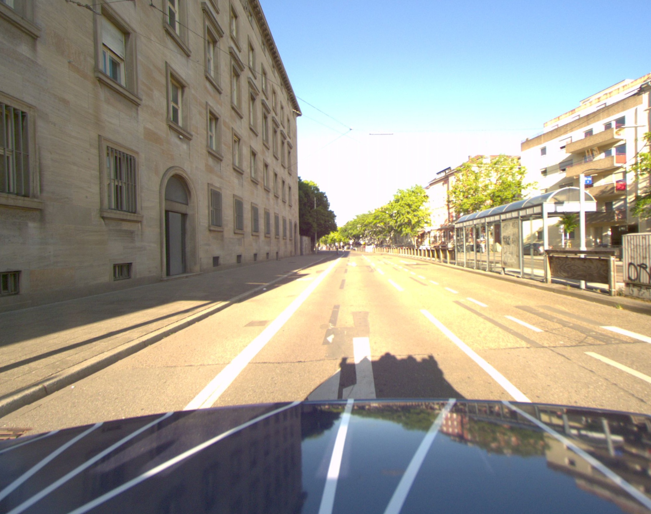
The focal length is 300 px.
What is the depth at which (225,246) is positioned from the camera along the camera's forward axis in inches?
712

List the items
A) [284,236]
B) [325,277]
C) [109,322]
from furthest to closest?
[284,236]
[325,277]
[109,322]

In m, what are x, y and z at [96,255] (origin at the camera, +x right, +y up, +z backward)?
(-6.66, 0.05, -9.34)

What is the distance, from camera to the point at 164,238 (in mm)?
12552

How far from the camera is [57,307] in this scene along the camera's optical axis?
324 inches

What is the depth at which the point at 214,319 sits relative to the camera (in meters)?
7.69

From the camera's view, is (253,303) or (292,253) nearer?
(253,303)

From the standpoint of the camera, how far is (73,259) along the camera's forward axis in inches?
339

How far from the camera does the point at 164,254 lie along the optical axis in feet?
41.0

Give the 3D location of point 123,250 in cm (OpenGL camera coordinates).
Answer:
(-655, 23, -1037)

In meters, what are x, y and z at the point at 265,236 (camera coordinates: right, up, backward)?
(-5.09, 1.77, -25.96)

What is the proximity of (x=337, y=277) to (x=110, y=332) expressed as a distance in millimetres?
10453

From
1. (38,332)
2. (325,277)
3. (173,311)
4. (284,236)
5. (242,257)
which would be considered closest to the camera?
(38,332)

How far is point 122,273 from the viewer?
34.7 ft

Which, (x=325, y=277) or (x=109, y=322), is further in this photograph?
(x=325, y=277)

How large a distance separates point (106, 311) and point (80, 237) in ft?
8.14

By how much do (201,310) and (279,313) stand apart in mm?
2051

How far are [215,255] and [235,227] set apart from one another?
10.5 ft

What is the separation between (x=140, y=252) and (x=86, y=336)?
581cm

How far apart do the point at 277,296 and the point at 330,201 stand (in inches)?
2070

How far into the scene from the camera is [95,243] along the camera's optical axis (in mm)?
9315

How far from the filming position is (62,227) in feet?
27.4

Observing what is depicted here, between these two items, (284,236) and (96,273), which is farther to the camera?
(284,236)
